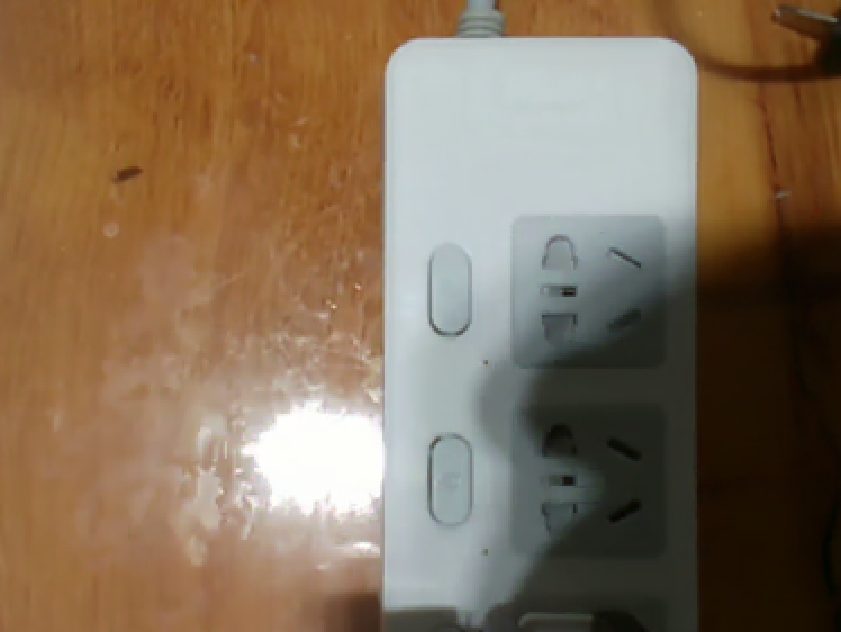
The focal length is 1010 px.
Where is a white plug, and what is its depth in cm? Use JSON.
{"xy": [538, 124], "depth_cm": 22.6}
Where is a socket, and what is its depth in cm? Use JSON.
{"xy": [588, 259], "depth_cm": 22.5}
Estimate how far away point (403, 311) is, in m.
0.226
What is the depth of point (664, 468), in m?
0.224
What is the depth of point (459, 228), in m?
0.226
